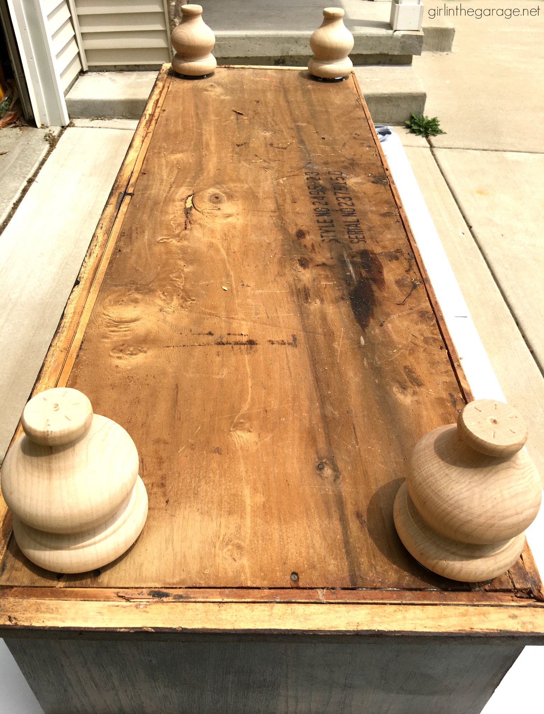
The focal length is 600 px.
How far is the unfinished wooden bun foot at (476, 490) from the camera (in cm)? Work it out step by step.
Edges: (474, 400), (473, 581)
Physical size ≈ 25.5 cm
Size in pixels = √((474 − 473)² + (581 − 400)²) = 181 px
Depth = focal length × physical size / size in pixels = 600 × 25.5 / 181 = 84.5 cm
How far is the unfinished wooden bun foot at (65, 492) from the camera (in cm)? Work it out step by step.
Edges: (72, 388), (72, 573)
Physical size ≈ 25.8 cm
Size in pixels = 573 − 388 = 185 px
Depth = focal length × physical size / size in pixels = 600 × 25.8 / 185 = 83.7 cm
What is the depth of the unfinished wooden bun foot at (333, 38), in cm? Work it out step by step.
Edges: (332, 7), (329, 79)
Physical size ≈ 29.7 cm
Size in pixels = √((332 − 329)² + (79 − 7)²) = 72 px
Depth = focal length × physical size / size in pixels = 600 × 29.7 / 72 = 247.5 cm
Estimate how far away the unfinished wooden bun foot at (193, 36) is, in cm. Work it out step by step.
Edges: (191, 4), (194, 76)
Physical size ≈ 29.0 cm
Size in pixels = √((194 − 191)² + (76 − 4)²) = 72 px
Depth = focal length × physical size / size in pixels = 600 × 29.0 / 72 = 241.7 cm
